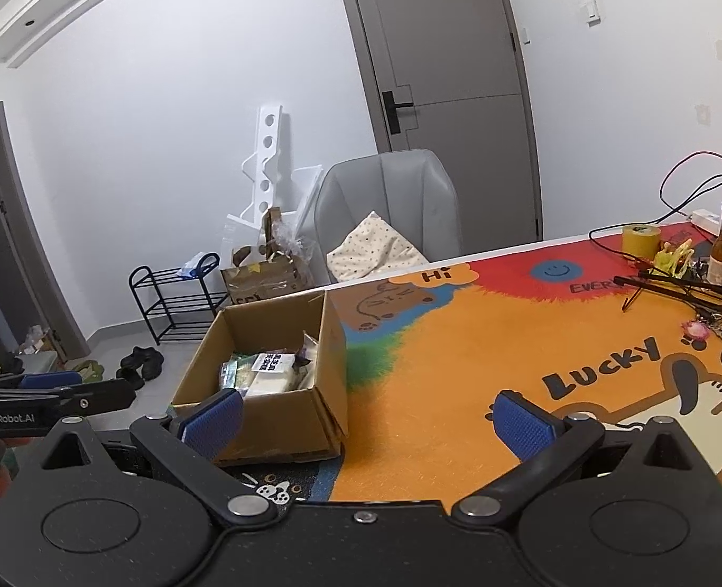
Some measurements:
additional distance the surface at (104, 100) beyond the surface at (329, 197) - 0.60 meters
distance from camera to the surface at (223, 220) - 2.21 meters
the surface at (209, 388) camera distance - 0.44 meters
